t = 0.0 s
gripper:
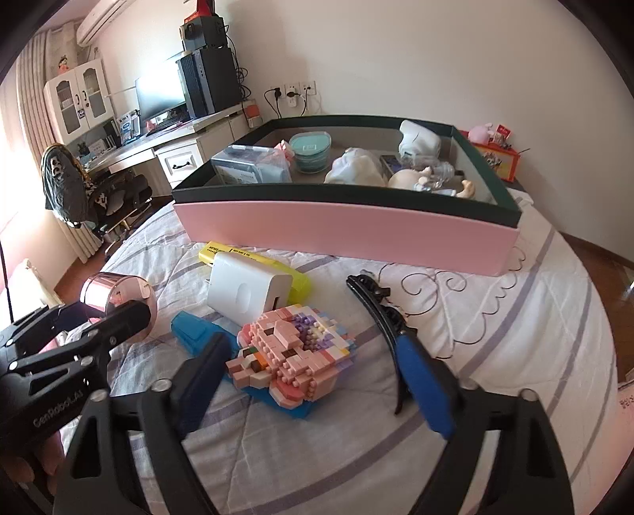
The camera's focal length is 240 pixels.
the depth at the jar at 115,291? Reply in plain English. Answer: In camera coordinates, the jar at 115,291 has a depth of 11.3 cm.
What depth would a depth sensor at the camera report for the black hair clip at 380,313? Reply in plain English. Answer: The depth at the black hair clip at 380,313 is 13.6 cm.
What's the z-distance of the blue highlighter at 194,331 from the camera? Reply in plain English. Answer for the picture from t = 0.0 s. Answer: In camera coordinates, the blue highlighter at 194,331 has a depth of 13.1 cm.
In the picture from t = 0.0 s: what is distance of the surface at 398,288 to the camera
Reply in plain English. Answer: The surface at 398,288 lies at roughly 15.4 cm from the camera.
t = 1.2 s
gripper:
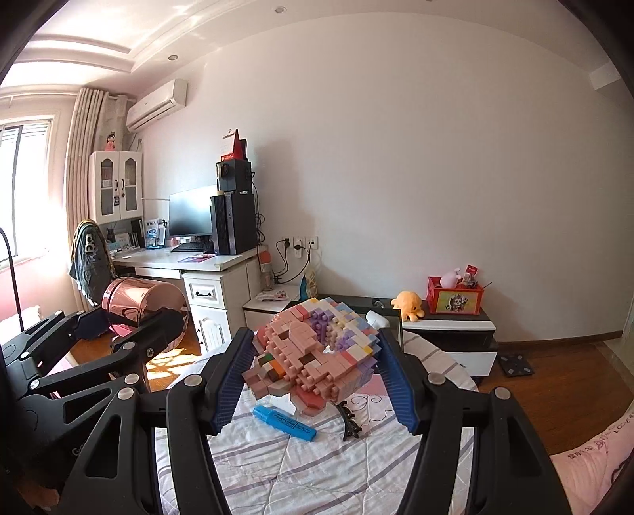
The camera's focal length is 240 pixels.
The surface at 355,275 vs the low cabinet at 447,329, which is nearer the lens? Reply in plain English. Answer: In the depth comparison of the surface at 355,275 and the low cabinet at 447,329, the closer one is the low cabinet at 447,329.
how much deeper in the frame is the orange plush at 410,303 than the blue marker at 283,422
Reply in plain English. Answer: In this image, the orange plush at 410,303 is behind the blue marker at 283,422 by roughly 91.7 cm.
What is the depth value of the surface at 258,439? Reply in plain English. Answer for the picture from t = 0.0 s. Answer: From where the picture was taken, the surface at 258,439 is about 9.9 cm away.
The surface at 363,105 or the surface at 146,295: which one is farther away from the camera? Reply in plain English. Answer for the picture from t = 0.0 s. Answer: Seen from the camera, of the surface at 363,105 and the surface at 146,295 the further one is the surface at 363,105.
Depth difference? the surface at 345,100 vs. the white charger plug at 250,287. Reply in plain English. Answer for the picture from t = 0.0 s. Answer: The range offset of the surface at 345,100 beyond the white charger plug at 250,287 is 89.5 cm.
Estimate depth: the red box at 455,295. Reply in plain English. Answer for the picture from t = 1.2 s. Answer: The red box at 455,295 has a depth from the camera of 120.9 cm.
